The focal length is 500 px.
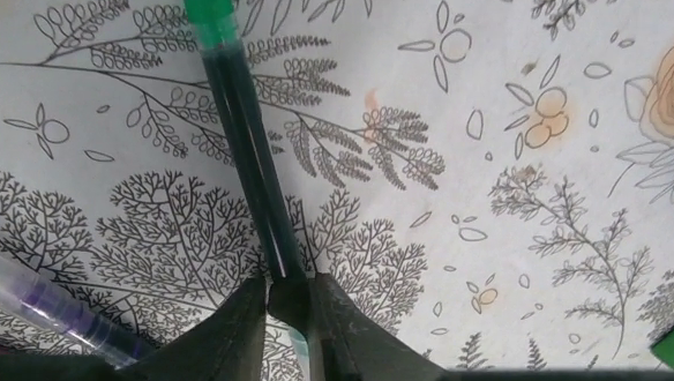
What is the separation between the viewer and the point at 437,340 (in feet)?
0.61

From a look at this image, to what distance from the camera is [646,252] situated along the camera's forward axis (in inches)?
7.63

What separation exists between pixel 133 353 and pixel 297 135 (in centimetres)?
7.9

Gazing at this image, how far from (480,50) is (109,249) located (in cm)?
10.9

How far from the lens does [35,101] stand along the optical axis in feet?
0.34

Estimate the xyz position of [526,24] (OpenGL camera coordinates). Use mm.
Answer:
(47, 41, -130)

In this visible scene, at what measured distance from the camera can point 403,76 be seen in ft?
0.42

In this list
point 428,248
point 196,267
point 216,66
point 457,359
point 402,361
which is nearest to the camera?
point 402,361

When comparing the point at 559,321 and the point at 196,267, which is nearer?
the point at 196,267

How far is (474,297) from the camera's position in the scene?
179mm

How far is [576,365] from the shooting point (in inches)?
8.80

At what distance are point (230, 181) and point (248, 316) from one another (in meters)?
0.04

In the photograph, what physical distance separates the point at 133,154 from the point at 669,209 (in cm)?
18.0

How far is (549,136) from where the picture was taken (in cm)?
15.1

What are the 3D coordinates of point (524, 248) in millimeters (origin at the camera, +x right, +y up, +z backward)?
(63, -20, -173)

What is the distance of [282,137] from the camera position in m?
0.13

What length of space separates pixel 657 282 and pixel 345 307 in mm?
159

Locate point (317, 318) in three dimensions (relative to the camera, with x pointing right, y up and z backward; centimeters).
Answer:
(-0.5, -2.9, -11.0)

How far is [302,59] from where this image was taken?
11.7 cm

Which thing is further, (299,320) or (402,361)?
(299,320)

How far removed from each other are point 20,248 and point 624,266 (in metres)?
0.20

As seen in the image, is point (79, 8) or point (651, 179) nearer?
point (79, 8)

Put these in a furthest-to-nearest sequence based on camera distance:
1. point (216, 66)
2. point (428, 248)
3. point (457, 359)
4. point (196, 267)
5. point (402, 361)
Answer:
point (457, 359) > point (428, 248) > point (196, 267) > point (216, 66) > point (402, 361)
